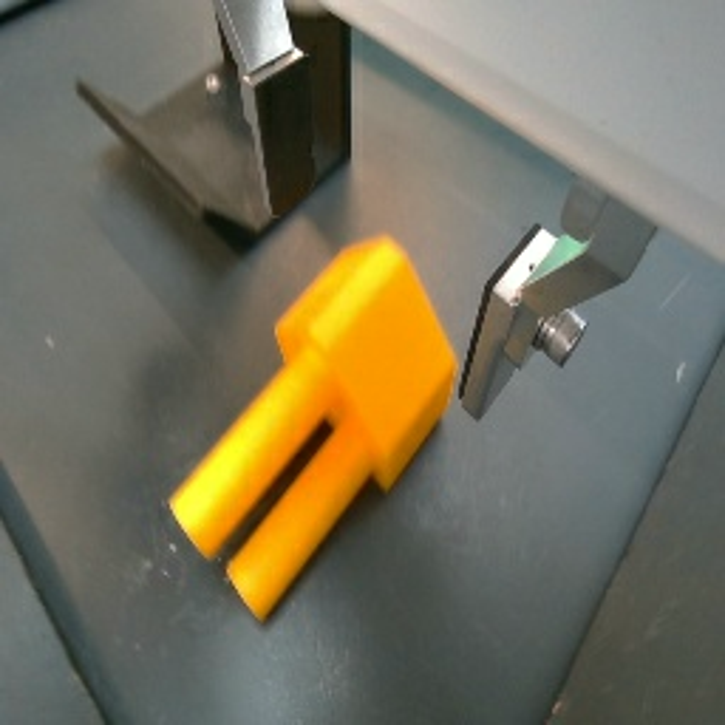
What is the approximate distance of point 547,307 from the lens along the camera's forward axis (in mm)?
104

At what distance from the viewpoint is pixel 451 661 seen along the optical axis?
0.520 feet

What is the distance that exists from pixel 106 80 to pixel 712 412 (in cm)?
39.3

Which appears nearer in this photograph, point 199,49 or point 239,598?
point 239,598

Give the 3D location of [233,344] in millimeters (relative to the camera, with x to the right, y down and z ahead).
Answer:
(-59, -7, 218)

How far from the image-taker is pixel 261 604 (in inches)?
6.06

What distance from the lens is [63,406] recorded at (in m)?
0.203

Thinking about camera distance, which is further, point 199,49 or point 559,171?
point 199,49

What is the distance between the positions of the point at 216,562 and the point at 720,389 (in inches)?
8.68

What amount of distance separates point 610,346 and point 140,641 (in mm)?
228

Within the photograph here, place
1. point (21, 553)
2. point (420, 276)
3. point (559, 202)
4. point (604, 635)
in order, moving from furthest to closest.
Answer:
point (559, 202) → point (420, 276) → point (21, 553) → point (604, 635)

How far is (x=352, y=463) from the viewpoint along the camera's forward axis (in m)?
0.166

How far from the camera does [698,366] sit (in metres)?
0.211

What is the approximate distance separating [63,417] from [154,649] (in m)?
0.094

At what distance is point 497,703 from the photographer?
0.501 feet

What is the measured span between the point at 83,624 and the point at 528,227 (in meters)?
0.255

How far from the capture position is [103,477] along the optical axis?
18.9 centimetres

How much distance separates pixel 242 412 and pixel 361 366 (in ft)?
0.249

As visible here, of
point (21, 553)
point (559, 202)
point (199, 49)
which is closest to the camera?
point (21, 553)

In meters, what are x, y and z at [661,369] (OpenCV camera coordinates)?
(0.147, 0.003, 0.210)

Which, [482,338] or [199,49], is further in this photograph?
[199,49]

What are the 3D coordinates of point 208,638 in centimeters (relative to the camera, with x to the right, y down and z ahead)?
(-5.4, 7.7, 16.2)

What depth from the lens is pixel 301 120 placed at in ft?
0.520
